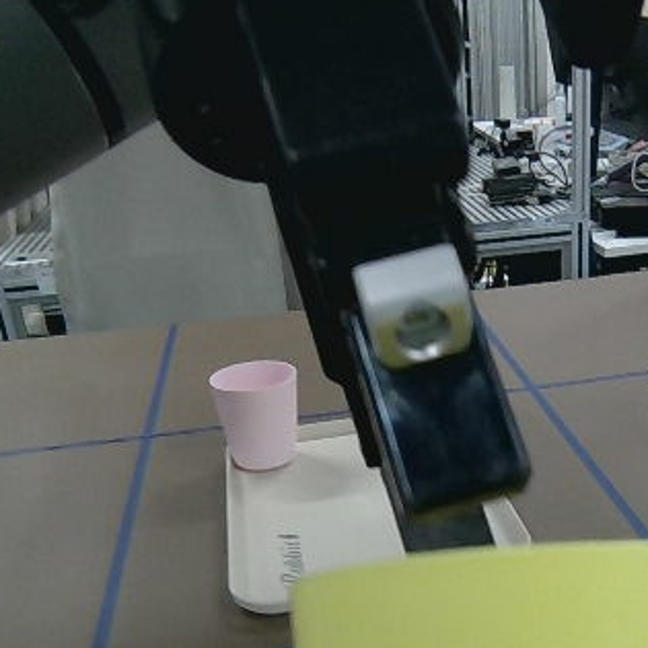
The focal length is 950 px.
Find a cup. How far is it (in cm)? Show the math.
Position in the image: (252, 389)
Opposite edges: (254, 361), (254, 470)
Apparent span = 470 − 361 = 109 px
True span ≈ 10.5 cm
Depth = focal length × true span / apparent span = 950 × 10.5 / 109 = 91.5 cm
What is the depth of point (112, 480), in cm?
87.1
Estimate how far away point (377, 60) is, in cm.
18.4
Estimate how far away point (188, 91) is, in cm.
22.3
